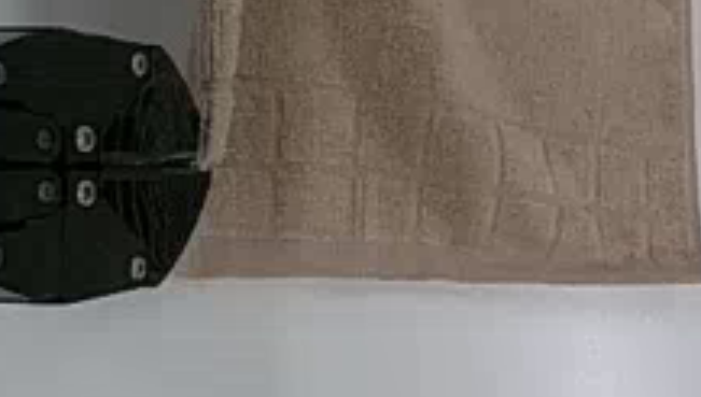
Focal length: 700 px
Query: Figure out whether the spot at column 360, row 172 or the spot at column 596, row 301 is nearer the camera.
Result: the spot at column 360, row 172
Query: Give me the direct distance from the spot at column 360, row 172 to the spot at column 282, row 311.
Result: 5.8 centimeters
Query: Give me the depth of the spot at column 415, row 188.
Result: 27.4 centimeters
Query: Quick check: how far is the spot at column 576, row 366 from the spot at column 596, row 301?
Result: 3.0 centimeters
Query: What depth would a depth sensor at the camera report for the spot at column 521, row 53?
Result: 29.3 centimeters
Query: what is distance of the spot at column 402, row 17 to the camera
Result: 26.3 centimeters
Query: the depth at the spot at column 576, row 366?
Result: 30.2 centimeters
